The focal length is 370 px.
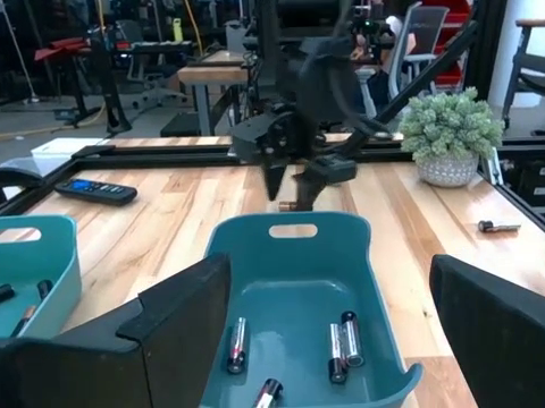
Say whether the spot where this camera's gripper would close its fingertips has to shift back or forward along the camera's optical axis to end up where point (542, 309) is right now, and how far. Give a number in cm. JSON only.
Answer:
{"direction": "back", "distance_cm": 4.3}

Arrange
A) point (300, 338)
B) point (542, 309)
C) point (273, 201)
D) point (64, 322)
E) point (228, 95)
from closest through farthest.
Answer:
point (542, 309)
point (300, 338)
point (64, 322)
point (273, 201)
point (228, 95)

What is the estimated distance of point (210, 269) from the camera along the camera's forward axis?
9.2 centimetres

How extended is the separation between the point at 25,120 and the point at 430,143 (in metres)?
4.69

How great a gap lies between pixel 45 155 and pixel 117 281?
8.400ft

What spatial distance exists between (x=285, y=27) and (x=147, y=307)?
14.72 inches

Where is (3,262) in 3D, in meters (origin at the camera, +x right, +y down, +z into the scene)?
(-0.274, 0.060, 0.394)

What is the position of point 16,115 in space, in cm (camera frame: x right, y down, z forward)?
(-292.5, -102.1, 442.1)

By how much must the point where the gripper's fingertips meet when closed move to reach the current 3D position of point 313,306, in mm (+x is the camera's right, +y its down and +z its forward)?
(22, 79, 243)

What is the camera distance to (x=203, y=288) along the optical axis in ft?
0.27

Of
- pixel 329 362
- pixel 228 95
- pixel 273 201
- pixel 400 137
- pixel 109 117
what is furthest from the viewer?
pixel 109 117

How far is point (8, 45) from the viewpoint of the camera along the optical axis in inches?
173.97

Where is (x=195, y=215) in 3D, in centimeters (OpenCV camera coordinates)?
(-10.8, 1.7, 53.5)

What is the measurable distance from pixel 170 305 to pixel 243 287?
12.11 inches

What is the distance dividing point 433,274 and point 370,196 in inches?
18.57

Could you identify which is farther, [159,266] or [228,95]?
[228,95]

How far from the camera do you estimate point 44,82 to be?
463.5 cm

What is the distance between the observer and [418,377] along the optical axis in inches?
7.43

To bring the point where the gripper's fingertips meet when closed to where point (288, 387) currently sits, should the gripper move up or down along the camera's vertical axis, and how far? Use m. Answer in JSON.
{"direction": "down", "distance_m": 0.120}

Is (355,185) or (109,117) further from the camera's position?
(109,117)

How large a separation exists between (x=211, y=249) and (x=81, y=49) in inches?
170.04

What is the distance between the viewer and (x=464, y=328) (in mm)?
85

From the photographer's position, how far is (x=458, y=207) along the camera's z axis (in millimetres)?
512

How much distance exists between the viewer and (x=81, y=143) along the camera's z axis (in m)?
2.77

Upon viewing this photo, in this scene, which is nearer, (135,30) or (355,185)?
(355,185)

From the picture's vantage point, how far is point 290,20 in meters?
0.38

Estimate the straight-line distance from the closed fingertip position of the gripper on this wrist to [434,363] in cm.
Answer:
23.9
